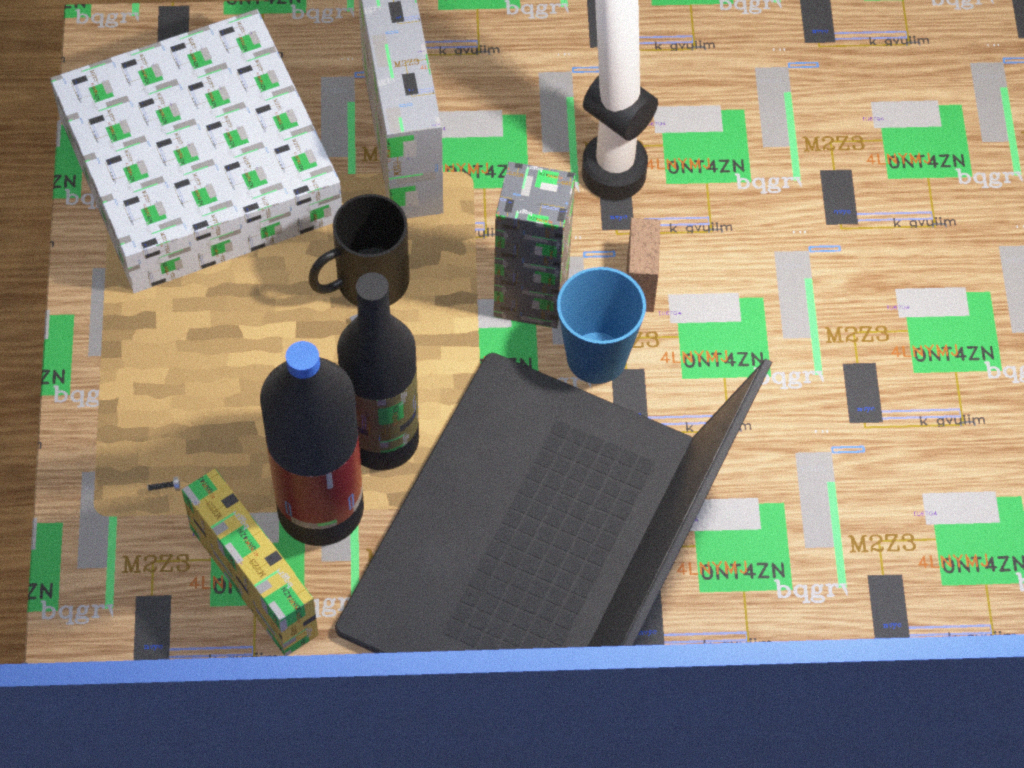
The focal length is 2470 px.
Input: what depth is the box seen at (250, 562) at
Tell me briefly.
Output: About 2.37 meters.
Input: How far off is the laptop seen at (538, 520) from the box seen at (250, 562)? Tell me briefly.
Output: 0.30 meters or so.
Input: How far does the laptop seen at (538, 520) lie from the point of view of this shot? Tell me briefly.
Output: Somewhere near 2.48 meters.
Input: If you stretched a string from the spot at pixel (270, 80) straight to the spot at pixel (43, 234), how long would it be? Tell me briefly.
Output: 1.07 meters or so.
Input: What's the straight distance from the spot at pixel (36, 39) over to the spot at pixel (687, 483)? Answer in a sentence.
Output: That's roughly 1.80 meters.
